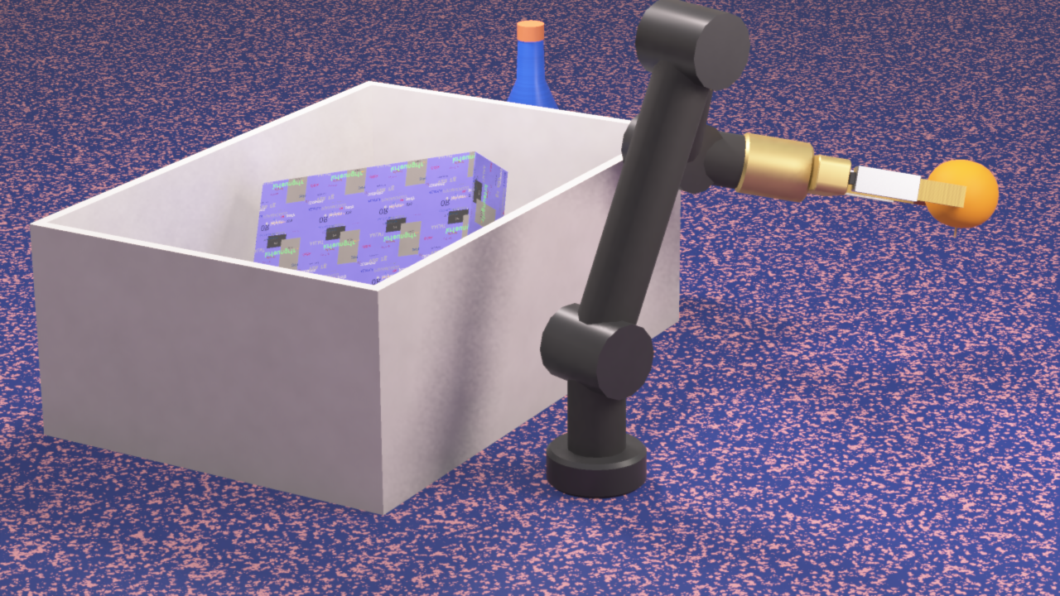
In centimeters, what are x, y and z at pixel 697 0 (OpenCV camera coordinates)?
(26.9, -47.8, 448.6)

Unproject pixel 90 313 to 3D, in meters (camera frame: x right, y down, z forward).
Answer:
(-0.424, 0.015, 2.696)

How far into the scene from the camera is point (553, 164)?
3085mm

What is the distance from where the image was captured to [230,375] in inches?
103.54

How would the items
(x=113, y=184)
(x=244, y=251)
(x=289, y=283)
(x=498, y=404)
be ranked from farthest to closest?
(x=113, y=184) → (x=244, y=251) → (x=498, y=404) → (x=289, y=283)

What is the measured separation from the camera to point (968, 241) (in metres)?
3.331

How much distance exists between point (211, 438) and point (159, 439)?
0.064 meters

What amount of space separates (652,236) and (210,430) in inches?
18.20

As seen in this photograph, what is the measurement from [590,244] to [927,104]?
1.169 meters

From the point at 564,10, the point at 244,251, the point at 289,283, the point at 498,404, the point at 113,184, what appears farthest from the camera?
the point at 564,10

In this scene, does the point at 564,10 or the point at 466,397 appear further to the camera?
the point at 564,10

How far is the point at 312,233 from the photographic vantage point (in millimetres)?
2900

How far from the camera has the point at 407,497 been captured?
2.621 m

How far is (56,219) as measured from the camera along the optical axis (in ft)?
8.920

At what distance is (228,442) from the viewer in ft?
8.715

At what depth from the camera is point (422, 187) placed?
2839 mm

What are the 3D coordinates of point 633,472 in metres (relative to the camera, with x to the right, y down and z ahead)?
(0.097, 0.163, 2.621)

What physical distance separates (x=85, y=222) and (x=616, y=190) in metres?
0.543

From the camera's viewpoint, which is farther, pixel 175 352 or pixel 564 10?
pixel 564 10

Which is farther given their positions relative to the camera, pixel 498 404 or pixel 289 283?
pixel 498 404

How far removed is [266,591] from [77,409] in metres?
0.402

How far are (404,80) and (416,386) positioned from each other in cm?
148.6

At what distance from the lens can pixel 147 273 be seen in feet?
8.675
